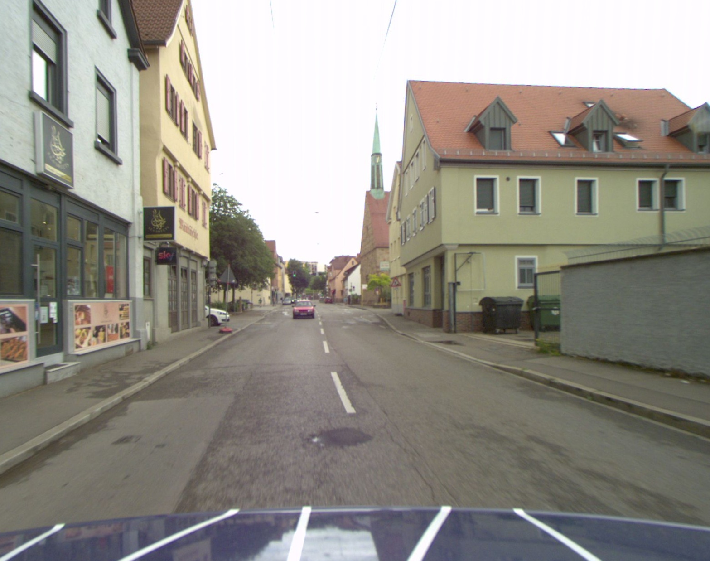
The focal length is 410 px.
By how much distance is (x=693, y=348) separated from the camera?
7.32 metres

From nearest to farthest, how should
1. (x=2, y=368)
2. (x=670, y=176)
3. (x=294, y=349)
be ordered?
(x=2, y=368) → (x=294, y=349) → (x=670, y=176)

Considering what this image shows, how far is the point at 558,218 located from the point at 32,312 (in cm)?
1823

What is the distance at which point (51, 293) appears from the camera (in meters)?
7.28

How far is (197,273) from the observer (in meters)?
18.5

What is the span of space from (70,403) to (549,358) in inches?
411

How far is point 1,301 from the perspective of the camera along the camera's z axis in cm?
589

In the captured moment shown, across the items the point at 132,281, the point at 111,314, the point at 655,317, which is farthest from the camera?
the point at 132,281

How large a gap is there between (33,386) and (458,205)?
15.2 m

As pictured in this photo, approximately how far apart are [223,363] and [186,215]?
7.76 meters

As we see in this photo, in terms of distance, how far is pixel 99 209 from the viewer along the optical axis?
29.5 feet

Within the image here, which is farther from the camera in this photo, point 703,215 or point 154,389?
point 703,215

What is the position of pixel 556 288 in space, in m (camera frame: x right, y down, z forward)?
(8.12, 0.39, 18.18)

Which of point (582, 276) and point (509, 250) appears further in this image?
point (509, 250)

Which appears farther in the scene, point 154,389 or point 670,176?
point 670,176

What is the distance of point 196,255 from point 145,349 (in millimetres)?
7582

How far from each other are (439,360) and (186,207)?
37.1 ft

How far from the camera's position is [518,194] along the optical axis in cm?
1777

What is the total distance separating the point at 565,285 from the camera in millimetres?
10324

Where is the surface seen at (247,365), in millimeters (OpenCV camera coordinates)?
(-2788, 2159, 10118)

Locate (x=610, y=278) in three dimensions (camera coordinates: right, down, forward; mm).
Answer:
(5070, -13, 9053)

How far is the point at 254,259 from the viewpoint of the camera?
121ft

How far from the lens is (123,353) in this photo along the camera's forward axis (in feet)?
31.8
